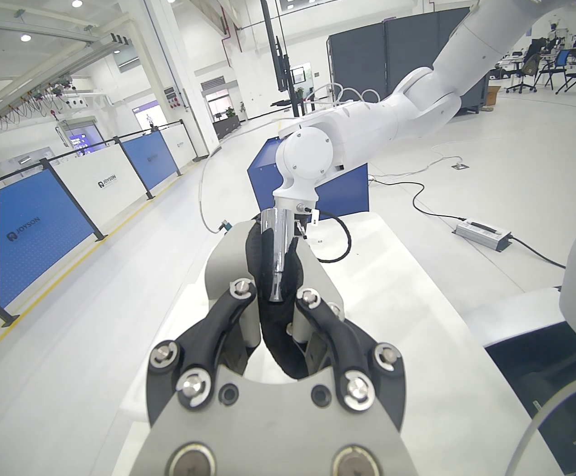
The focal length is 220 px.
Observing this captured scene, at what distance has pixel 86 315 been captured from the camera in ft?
5.14

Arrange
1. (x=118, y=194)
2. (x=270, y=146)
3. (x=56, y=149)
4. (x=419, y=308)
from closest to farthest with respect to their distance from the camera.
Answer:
(x=419, y=308) < (x=270, y=146) < (x=118, y=194) < (x=56, y=149)

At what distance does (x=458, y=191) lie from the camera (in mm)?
1840

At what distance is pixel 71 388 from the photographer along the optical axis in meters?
1.06

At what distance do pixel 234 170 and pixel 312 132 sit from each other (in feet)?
13.91

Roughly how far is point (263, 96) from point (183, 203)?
5.02 metres

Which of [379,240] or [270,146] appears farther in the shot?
[270,146]

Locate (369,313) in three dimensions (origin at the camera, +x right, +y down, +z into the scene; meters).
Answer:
(0.161, 0.149, 0.431)

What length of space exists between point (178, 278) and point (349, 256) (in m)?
1.57

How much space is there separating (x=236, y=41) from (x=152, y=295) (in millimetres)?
7405

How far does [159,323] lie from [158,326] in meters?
0.02

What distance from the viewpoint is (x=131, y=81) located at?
543.5 cm

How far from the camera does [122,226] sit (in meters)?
3.09

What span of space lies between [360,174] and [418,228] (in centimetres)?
108.8

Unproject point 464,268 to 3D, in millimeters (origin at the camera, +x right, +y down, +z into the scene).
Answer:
(979, 167, 1206)

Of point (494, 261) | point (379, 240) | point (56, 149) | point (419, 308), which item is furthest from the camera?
point (56, 149)

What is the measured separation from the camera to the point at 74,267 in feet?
7.65

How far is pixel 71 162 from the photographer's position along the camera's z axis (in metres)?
2.60

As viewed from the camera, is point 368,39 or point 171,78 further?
point 171,78

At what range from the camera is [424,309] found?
41.1 centimetres

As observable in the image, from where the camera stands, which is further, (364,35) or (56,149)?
(56,149)

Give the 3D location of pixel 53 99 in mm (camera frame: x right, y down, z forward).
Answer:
(-5903, -3522, 4696)

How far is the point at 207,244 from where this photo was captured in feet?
6.78
